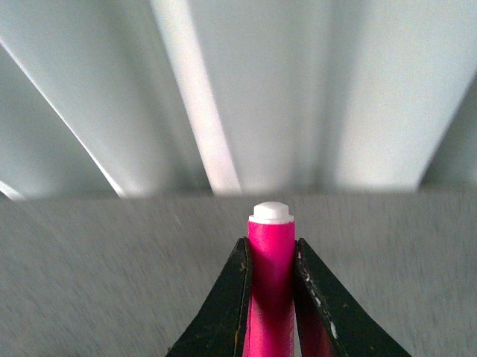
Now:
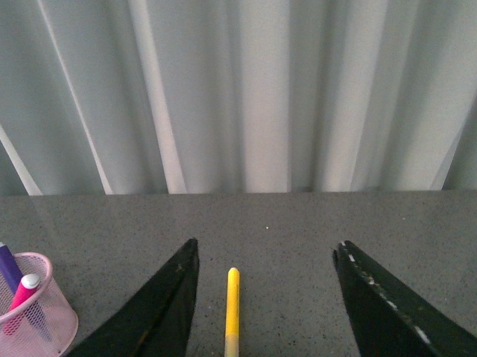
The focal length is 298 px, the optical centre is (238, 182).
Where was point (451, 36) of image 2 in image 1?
out of view
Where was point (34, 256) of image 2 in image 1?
out of view
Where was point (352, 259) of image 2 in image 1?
on the gripper
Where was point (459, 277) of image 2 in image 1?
out of view
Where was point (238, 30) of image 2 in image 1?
out of view
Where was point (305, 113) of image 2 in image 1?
out of view
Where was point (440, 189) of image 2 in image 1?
out of view
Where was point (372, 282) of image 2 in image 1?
on the gripper
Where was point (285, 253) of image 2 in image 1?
out of view
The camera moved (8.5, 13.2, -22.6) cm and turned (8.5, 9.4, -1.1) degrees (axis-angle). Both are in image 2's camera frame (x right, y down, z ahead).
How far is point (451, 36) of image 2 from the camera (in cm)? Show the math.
Match in image 1: out of view, so can't triangulate
Depth by eye ≈ 45.5 cm
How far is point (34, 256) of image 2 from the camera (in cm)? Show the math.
Match in image 1: out of view, so can't triangulate
Depth by eye ≈ 32.1 cm
